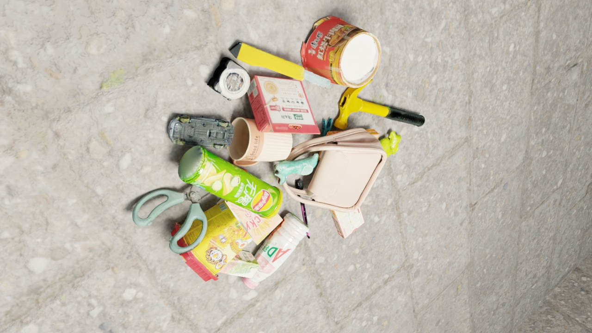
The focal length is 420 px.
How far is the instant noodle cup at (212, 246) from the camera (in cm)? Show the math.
Endpoints: (235, 217), (189, 267)
Real span ≈ 13.5 cm
Apparent span = √((235 - 189)² + (267 - 217)²) = 68 px
Depth = focal length · real span / apparent span = 420 · 13.5 / 68 = 83.4 cm
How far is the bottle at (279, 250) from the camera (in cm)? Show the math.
Endpoints: (300, 219), (246, 286)
Real span ≈ 20.3 cm
Apparent span = √((300 - 246)² + (286 - 219)²) = 86 px
Depth = focal length · real span / apparent span = 420 · 20.3 / 86 = 99.1 cm
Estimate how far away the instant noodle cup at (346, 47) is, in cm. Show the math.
Endpoints: (307, 35), (376, 70)
Real span ≈ 15.7 cm
Apparent span = √((376 - 307)² + (70 - 35)²) = 77 px
Depth = focal length · real span / apparent span = 420 · 15.7 / 77 = 85.6 cm
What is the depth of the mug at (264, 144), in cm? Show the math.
Endpoints: (227, 147), (292, 147)
Real span ≈ 12.9 cm
Apparent span = 292 - 227 = 65 px
Depth = focal length · real span / apparent span = 420 · 12.9 / 65 = 83.4 cm
